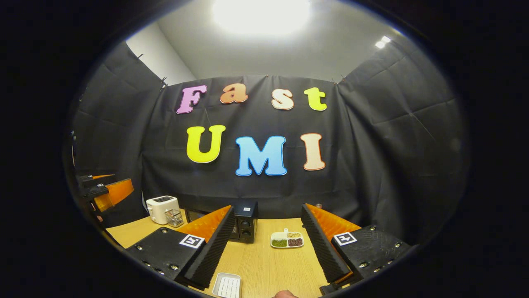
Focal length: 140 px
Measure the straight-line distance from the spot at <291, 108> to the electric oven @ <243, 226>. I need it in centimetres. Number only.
92.4

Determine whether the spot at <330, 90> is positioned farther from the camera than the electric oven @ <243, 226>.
yes

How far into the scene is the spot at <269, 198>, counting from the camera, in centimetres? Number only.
79.3

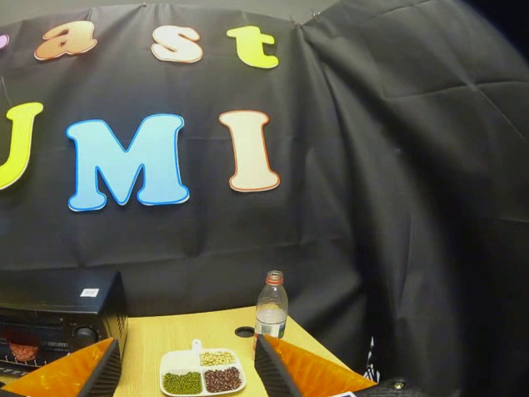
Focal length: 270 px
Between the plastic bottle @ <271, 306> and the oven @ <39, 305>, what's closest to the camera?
oven

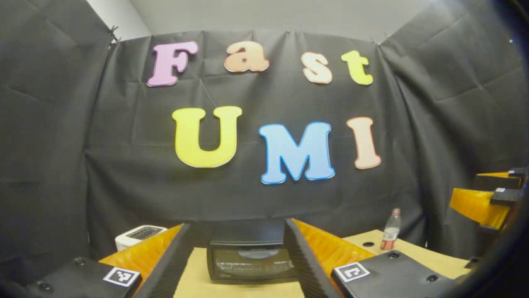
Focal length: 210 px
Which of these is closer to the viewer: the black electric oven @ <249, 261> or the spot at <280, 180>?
black electric oven @ <249, 261>

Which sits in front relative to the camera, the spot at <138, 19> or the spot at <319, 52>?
spot at <319, 52>

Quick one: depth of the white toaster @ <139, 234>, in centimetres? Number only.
58.4

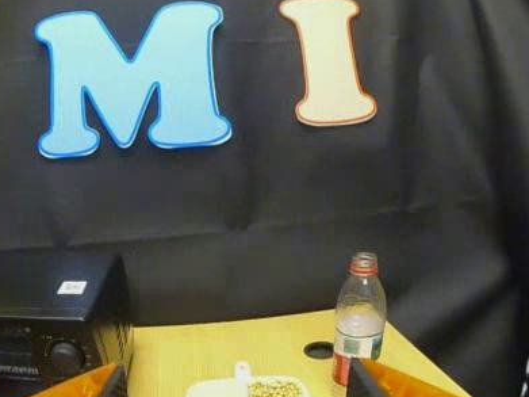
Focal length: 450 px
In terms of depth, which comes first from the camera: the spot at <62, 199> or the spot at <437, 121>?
spot at <62, 199>

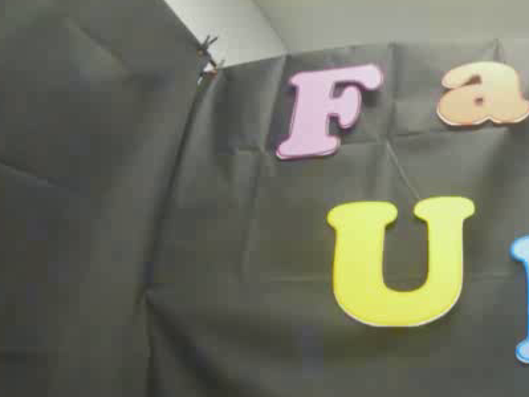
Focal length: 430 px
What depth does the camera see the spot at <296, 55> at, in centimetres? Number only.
152.5

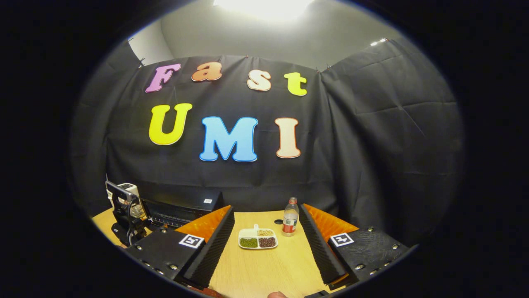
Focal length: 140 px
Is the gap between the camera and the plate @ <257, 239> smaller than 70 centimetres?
yes

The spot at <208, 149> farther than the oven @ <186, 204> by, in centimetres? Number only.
33.9

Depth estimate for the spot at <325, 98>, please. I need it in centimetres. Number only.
91.5

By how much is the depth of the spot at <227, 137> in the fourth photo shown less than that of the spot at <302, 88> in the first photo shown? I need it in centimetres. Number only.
32.8

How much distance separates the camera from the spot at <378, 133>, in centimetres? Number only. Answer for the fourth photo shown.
76.7

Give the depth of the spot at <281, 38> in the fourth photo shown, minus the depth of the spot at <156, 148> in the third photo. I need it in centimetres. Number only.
-16.0

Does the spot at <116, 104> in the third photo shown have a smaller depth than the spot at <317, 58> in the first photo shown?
yes

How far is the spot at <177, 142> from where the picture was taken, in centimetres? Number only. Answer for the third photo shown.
91.7

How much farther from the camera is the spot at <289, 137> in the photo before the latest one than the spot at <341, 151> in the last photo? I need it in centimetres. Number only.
53.9

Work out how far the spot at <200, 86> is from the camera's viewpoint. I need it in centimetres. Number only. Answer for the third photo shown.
102.0

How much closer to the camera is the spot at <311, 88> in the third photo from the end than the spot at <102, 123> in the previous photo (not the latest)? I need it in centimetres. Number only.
38.9

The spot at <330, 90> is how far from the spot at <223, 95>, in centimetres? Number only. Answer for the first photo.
99.3

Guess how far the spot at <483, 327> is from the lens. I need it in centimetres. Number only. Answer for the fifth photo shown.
77.0

